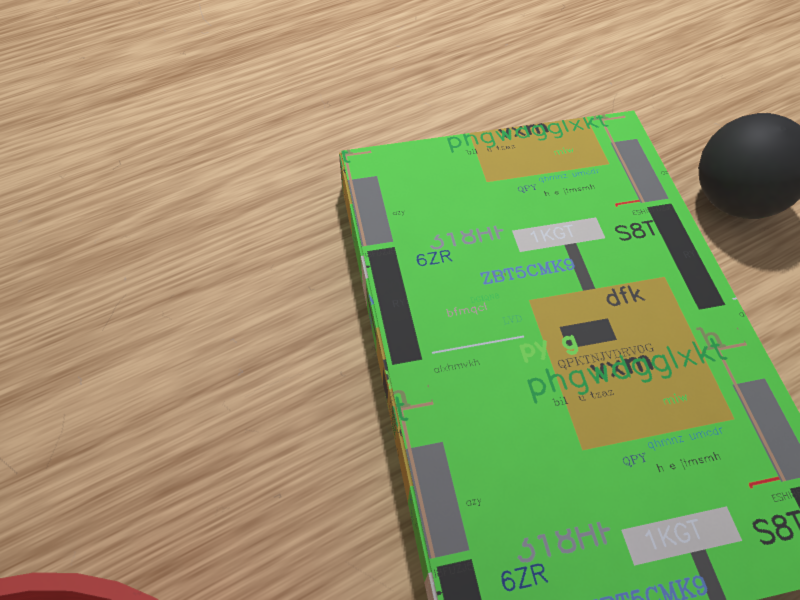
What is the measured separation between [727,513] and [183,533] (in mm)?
170

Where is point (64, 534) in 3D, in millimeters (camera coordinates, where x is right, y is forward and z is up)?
(-108, 206, -76)

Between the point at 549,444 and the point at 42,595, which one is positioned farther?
the point at 549,444

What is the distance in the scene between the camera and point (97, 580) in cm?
11.6

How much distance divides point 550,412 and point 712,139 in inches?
5.58

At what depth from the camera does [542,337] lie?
22.1cm

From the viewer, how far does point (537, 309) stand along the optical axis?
227mm

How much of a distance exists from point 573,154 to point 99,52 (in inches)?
9.44

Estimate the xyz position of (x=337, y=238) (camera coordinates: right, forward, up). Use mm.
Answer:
(-26, 268, 26)

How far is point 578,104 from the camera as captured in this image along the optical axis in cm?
31.2

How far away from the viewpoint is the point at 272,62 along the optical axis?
0.322m

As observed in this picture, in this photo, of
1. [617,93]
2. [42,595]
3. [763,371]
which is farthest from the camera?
[617,93]

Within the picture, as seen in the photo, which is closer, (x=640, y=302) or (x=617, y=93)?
(x=640, y=302)

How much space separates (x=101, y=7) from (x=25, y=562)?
0.279m

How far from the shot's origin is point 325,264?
26.1 cm

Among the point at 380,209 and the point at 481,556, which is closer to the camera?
the point at 481,556

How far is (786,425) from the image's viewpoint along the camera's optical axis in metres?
0.207

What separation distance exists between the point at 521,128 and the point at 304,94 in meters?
0.109

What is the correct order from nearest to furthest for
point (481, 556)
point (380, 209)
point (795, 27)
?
point (481, 556) < point (380, 209) < point (795, 27)

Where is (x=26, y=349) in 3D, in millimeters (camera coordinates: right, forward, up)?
(-140, 239, -18)

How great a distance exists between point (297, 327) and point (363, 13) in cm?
19.2

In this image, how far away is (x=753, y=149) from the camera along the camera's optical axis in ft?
0.808

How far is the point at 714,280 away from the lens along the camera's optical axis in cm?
23.5
